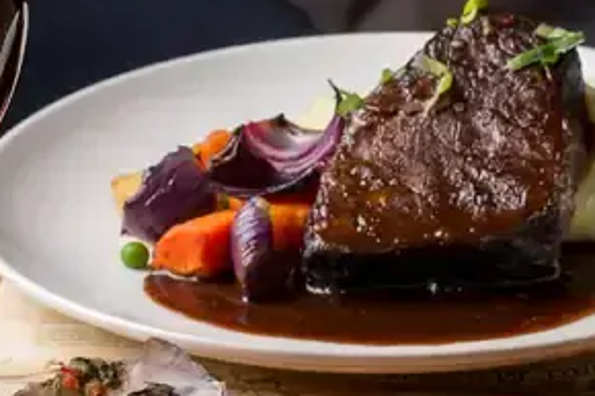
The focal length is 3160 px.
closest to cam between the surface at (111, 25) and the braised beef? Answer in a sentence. Looking at the surface at (111, 25) and the braised beef, the camera sits closer to the braised beef.
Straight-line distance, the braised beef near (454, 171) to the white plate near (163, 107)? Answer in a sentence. The straight-line distance between the braised beef near (454, 171) and the white plate near (163, 107) is 150mm.
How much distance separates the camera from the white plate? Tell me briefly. The white plate sits 1137mm from the camera.
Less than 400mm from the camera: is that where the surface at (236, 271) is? No.
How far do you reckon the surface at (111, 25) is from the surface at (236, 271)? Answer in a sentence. Taking depth into account, the surface at (111, 25) and the surface at (236, 271) are 329mm apart.
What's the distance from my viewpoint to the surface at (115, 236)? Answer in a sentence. The distance from the camera to the surface at (115, 236) is 1052mm.
